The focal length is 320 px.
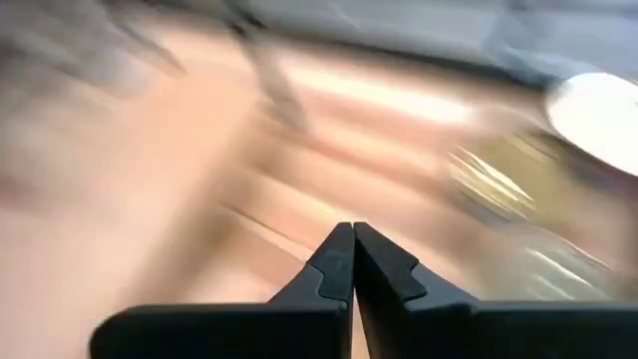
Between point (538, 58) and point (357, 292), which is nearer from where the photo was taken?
point (357, 292)

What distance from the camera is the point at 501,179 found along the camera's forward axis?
27.9 centimetres

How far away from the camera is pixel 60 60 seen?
0.468 metres

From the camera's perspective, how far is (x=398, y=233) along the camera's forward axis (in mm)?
275

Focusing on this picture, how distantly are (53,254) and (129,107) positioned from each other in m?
0.185

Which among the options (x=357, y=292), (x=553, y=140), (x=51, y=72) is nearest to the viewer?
(x=357, y=292)

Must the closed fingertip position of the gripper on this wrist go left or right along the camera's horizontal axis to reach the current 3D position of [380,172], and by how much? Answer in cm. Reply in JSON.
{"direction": "right", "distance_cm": 4.2}

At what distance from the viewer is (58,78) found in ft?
1.480

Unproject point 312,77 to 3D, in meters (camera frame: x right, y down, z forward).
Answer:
(-0.013, -0.118, 0.367)

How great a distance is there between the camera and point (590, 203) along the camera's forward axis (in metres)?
0.257

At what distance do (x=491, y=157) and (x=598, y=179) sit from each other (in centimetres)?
8.2

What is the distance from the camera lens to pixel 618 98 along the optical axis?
251mm

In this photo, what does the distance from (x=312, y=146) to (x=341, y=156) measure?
0.032 metres

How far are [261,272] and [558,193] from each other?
10.17 inches

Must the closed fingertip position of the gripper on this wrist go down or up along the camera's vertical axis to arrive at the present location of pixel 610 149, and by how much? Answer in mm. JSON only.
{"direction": "up", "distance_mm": 42}

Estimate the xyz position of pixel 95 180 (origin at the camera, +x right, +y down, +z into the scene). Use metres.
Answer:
(-0.256, -0.001, 0.359)

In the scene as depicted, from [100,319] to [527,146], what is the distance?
41.5 cm

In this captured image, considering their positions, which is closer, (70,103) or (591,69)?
(591,69)

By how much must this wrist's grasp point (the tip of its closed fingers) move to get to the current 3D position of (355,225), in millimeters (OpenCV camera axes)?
(-1, -4, -6)

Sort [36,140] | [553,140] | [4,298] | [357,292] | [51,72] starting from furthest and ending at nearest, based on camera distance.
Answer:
[51,72], [36,140], [4,298], [553,140], [357,292]

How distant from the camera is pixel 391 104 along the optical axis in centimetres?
33.3

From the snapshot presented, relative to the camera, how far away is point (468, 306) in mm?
37

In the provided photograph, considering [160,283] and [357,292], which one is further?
[160,283]

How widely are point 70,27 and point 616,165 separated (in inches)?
28.15

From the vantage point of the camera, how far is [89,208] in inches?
13.55

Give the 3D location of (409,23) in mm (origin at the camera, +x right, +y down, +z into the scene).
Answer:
(96, -179, 364)

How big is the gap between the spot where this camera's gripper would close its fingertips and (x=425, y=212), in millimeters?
186
